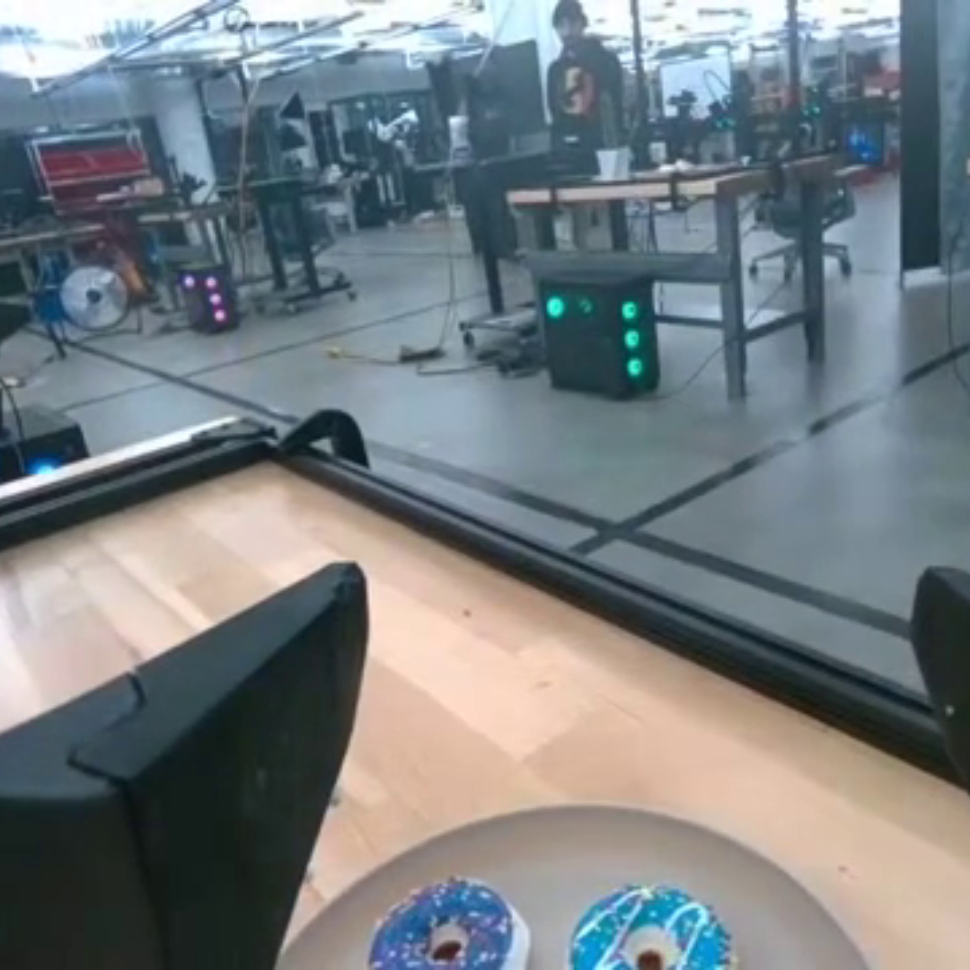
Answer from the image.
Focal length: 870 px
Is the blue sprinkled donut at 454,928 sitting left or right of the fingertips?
left
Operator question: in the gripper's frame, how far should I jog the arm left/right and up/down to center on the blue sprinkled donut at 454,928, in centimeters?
left by 4.2 cm / down by 17.0 cm
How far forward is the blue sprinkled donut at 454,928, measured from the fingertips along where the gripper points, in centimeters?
11.0 cm
